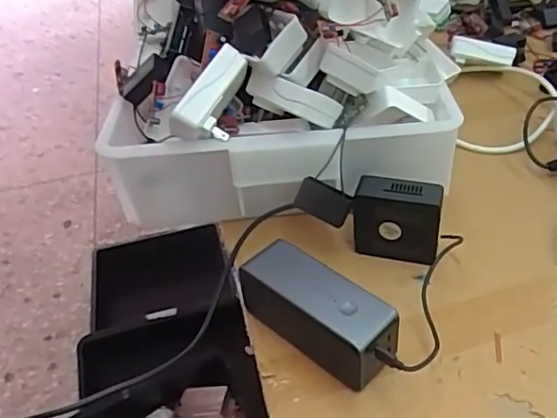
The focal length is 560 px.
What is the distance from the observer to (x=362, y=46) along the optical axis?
0.559 metres

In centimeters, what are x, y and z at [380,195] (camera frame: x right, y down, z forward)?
(9.0, -1.2, 48.2)

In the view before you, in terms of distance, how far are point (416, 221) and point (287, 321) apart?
0.140 m

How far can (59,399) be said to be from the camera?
1312 millimetres

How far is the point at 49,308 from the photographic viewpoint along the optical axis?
4.922 ft

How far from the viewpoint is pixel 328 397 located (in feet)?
1.381

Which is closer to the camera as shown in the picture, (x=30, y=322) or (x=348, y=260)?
(x=348, y=260)

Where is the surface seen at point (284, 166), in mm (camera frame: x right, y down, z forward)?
(6, -38, 510)

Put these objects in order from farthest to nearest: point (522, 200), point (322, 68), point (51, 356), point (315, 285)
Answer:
1. point (51, 356)
2. point (522, 200)
3. point (322, 68)
4. point (315, 285)

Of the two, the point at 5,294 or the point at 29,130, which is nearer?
the point at 5,294

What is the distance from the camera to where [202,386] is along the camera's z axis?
105.3 centimetres

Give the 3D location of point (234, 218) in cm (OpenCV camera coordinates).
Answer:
(-4.3, 1.0, 58.2)

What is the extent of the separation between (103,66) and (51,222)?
1044 mm

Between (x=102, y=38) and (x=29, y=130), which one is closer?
(x=29, y=130)

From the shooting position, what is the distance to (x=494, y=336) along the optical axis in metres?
0.441

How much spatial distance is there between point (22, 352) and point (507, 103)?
1232 millimetres

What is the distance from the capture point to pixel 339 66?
492 mm

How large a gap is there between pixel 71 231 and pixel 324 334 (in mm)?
1453

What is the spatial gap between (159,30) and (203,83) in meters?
0.180

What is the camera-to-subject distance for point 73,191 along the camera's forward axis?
184.0 cm

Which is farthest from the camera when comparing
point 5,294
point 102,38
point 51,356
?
point 102,38

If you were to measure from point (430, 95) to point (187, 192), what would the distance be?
0.851 feet

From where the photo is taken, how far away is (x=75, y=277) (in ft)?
5.266
